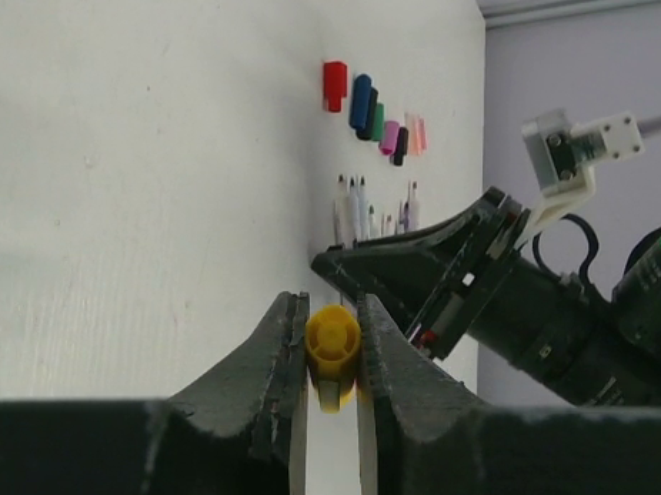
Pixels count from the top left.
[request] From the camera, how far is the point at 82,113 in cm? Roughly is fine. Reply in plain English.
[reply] Around 21 cm.
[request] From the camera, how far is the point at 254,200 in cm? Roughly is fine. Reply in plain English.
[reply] Around 31 cm.
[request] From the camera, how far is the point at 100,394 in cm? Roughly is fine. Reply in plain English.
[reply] Around 22 cm.
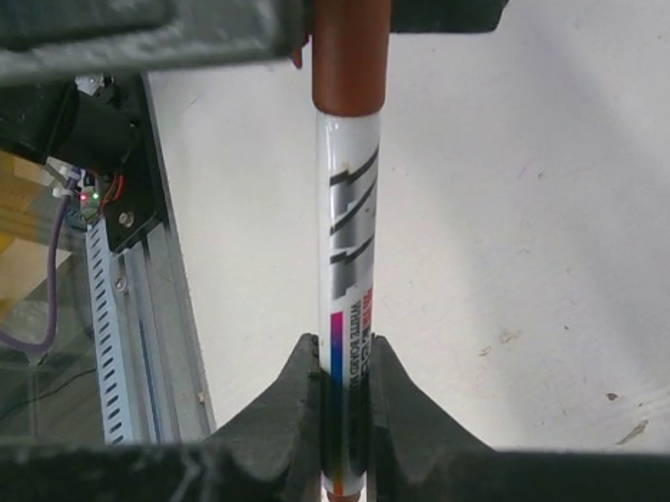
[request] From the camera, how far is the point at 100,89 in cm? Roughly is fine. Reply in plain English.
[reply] Around 57 cm.
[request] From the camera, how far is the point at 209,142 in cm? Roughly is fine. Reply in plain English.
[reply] Around 45 cm.
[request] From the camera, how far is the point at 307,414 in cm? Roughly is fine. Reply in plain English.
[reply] Around 9 cm.
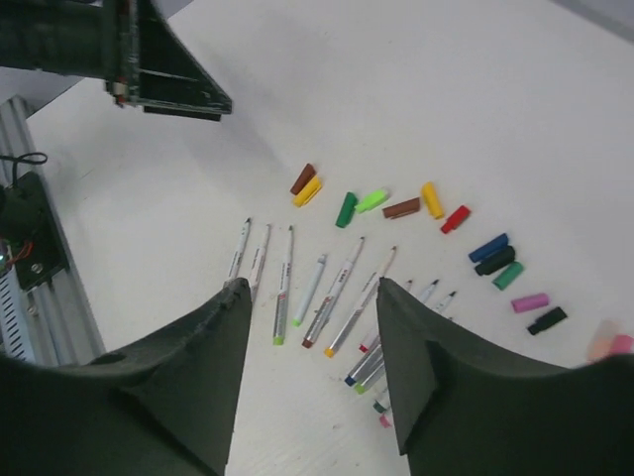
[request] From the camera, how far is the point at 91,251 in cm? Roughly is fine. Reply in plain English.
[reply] Around 52 cm.
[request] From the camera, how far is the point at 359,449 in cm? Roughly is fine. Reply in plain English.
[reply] Around 35 cm.
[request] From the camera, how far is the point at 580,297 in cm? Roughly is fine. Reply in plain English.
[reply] Around 35 cm.
